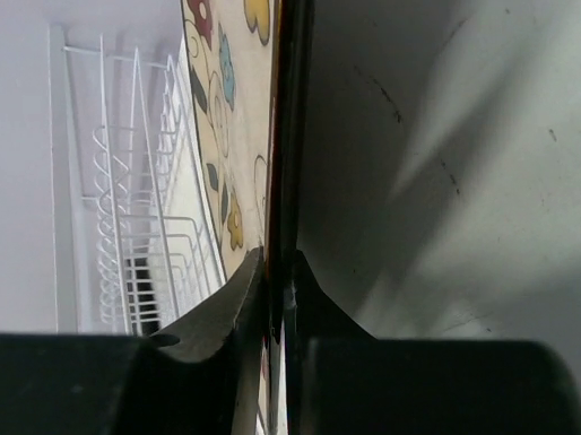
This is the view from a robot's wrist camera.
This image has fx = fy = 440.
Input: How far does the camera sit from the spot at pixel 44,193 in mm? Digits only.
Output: 544
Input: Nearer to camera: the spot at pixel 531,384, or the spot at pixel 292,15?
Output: spot at pixel 531,384
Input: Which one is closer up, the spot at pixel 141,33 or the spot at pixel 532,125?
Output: spot at pixel 532,125
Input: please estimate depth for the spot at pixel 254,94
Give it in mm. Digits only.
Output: 147
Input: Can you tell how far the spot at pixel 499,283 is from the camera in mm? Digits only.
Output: 113
